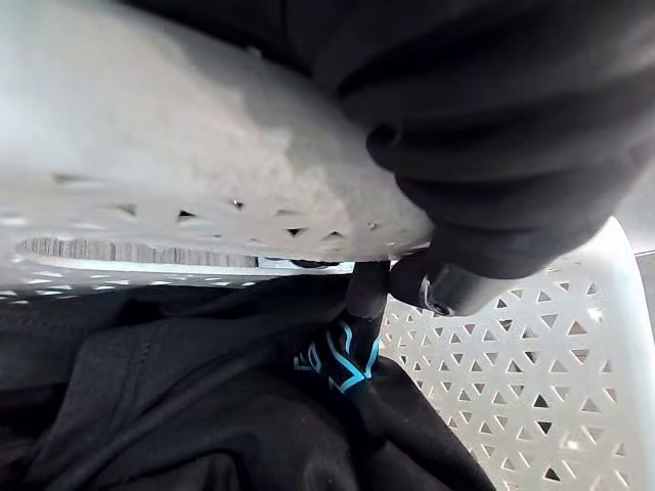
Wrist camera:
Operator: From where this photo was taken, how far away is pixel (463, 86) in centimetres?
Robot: 4.3 centimetres
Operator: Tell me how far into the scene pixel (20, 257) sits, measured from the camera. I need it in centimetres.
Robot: 7.1 centimetres
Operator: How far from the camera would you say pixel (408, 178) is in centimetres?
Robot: 6.2 centimetres
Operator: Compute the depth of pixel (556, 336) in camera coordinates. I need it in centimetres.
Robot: 13.0 centimetres
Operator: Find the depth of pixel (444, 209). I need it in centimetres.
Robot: 6.2 centimetres
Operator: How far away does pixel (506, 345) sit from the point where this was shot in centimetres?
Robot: 15.0 centimetres
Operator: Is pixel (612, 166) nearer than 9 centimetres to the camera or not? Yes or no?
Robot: yes
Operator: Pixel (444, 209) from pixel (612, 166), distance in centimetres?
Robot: 2.6 centimetres
